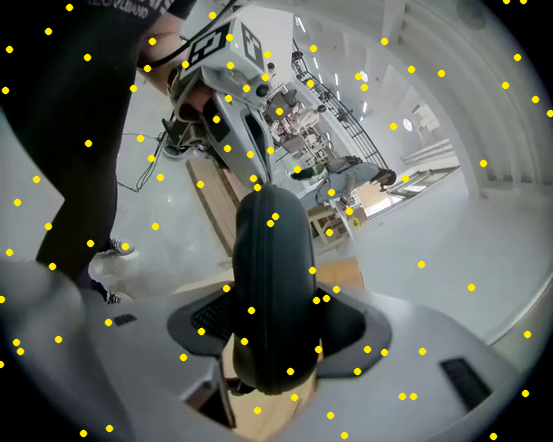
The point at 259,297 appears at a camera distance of 3.1 in.
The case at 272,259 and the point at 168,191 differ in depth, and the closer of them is the case at 272,259.
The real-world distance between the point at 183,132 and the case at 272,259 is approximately 7.2 in.
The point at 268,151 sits 5.6 in from the camera.
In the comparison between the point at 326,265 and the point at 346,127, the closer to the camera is the point at 326,265.
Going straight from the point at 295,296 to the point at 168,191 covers 51.9 in.
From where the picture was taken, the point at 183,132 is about 5.0 in away.
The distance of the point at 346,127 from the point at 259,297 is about 247.3 in.
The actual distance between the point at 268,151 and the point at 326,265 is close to 55.9 in.
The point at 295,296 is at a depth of 3.3 in.
